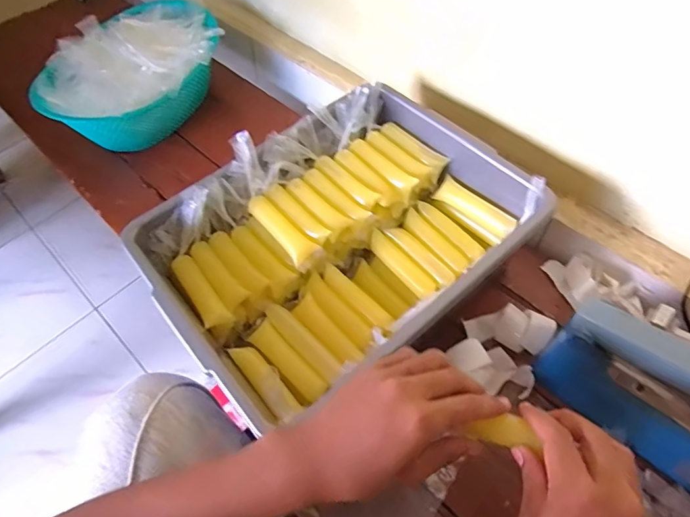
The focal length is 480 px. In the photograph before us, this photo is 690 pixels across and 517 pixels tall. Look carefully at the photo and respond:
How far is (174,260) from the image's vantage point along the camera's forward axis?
575mm

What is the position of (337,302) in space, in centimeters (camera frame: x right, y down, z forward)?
(-0.8, 5.4, 58.9)

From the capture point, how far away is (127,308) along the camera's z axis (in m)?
0.986

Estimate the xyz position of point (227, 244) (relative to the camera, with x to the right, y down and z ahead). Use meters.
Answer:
(-0.135, -0.016, 0.566)

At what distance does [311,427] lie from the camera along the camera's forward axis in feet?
1.141

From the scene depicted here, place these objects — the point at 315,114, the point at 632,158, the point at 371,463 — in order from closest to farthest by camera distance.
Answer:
the point at 371,463, the point at 315,114, the point at 632,158

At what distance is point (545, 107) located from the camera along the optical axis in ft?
2.435

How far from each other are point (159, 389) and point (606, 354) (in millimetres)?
414

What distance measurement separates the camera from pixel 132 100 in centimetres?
70.8

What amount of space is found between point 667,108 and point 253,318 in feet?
2.063

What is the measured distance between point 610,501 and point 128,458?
35.9 cm

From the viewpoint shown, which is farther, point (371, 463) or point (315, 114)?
point (315, 114)

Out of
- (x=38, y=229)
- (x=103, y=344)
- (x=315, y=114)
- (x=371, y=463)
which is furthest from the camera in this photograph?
(x=38, y=229)

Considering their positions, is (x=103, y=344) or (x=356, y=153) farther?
(x=103, y=344)

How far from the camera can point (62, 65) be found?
73.2 cm

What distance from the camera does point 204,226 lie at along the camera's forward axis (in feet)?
1.886

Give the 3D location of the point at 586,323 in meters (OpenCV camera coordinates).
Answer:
(0.223, 0.060, 0.437)

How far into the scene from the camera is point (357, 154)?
0.640 metres

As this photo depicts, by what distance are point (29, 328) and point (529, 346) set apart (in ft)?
3.139

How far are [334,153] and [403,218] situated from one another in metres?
0.127

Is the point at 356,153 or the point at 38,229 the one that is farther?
the point at 38,229

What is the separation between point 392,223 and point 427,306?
0.178 metres

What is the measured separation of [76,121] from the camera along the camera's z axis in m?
0.689
